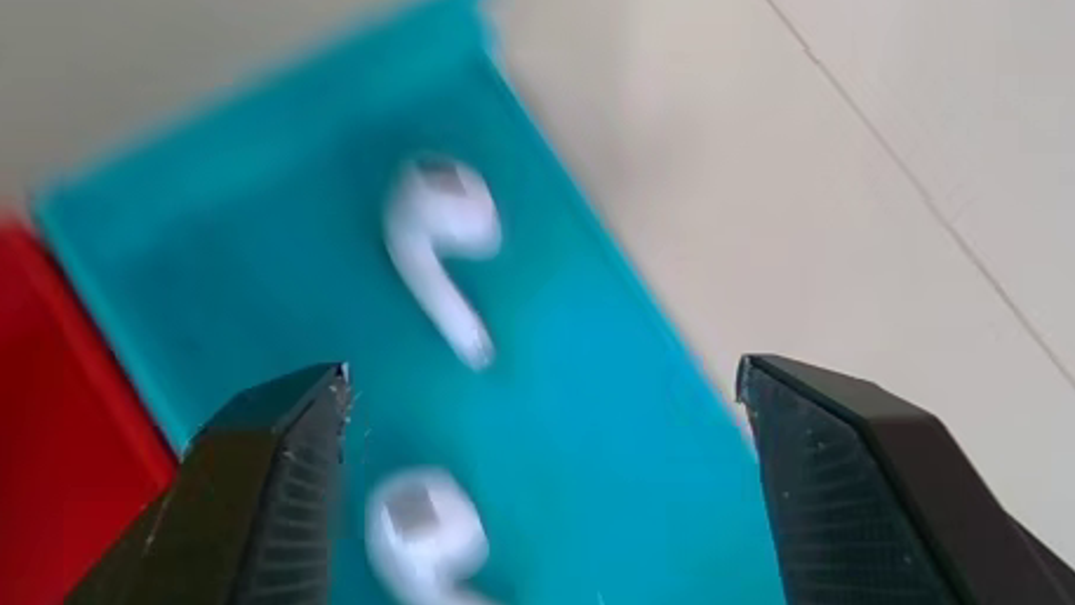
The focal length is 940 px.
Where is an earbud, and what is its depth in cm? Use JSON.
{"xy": [429, 542], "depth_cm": 16.4}
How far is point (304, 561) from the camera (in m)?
0.079
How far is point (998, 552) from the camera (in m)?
0.064
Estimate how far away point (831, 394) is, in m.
0.082
